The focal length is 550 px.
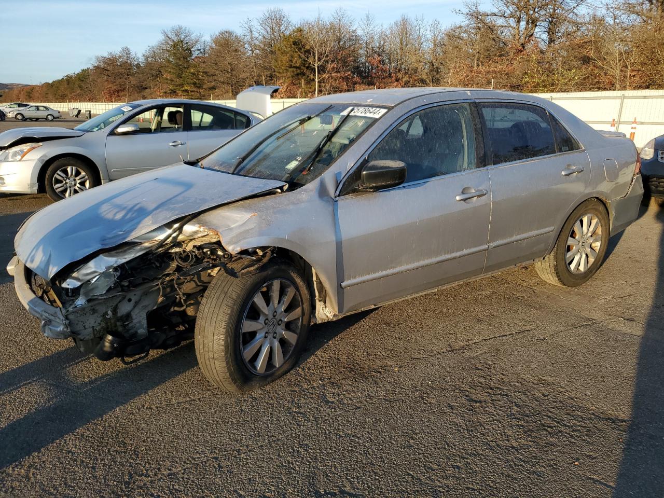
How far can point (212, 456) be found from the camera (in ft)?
8.91

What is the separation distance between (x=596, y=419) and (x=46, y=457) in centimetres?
287

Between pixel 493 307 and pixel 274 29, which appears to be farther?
pixel 274 29

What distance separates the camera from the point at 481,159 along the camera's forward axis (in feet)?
13.5

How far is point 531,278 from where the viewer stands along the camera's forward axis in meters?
5.31

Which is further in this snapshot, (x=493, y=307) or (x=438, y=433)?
(x=493, y=307)

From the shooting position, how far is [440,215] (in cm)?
382

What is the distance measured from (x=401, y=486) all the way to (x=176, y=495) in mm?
1003

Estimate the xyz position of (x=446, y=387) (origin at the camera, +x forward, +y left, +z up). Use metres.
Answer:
(3.36, -0.70, -0.84)

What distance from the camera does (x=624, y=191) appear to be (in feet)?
17.0

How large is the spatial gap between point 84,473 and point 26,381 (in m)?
1.08

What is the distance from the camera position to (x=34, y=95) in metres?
75.2

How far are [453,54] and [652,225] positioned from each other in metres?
28.5

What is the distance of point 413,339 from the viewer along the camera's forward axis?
4.01 m

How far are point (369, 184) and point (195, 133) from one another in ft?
19.5

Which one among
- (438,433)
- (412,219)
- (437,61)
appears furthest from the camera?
(437,61)

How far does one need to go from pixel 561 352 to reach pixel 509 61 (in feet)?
97.3

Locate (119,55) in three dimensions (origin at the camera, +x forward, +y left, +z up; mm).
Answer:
(59812, 23066, 20931)

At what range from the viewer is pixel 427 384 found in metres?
3.39

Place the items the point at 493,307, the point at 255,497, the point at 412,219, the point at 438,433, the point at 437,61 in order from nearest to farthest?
the point at 255,497 < the point at 438,433 < the point at 412,219 < the point at 493,307 < the point at 437,61

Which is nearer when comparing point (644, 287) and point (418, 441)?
point (418, 441)

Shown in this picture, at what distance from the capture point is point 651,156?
8102 mm

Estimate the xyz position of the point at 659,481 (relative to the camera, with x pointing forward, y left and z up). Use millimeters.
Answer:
(2537, -1503, -1067)
